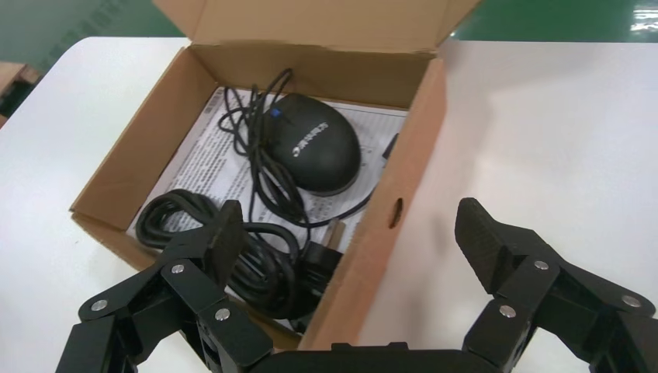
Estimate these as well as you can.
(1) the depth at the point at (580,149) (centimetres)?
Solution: 18.1 cm.
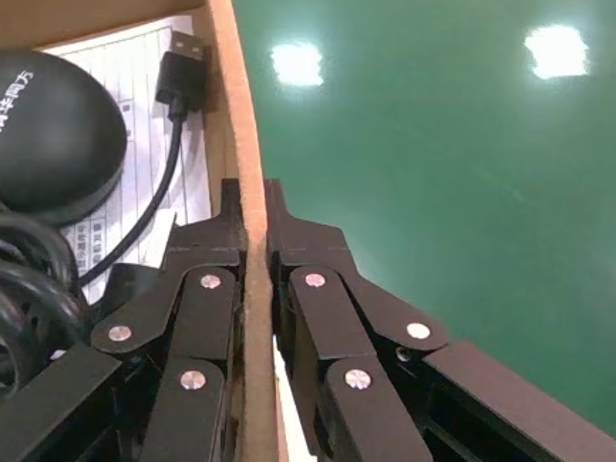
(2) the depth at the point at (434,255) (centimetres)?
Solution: 35.2 cm.
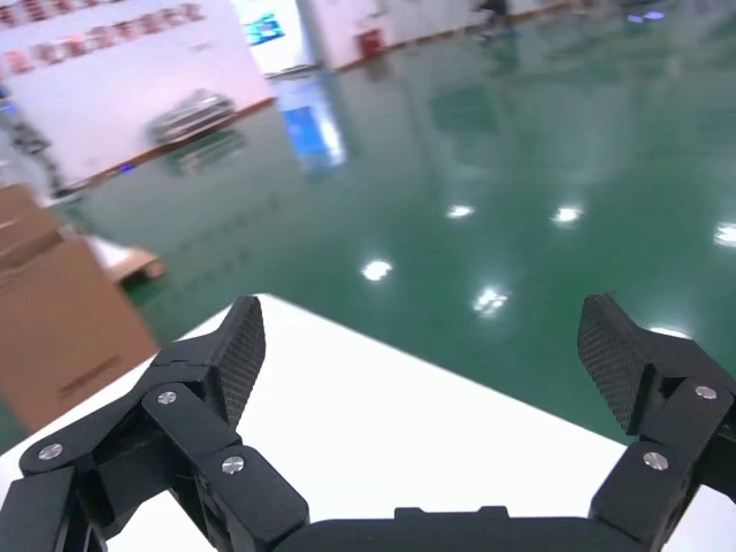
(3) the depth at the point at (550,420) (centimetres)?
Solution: 48.8 cm.
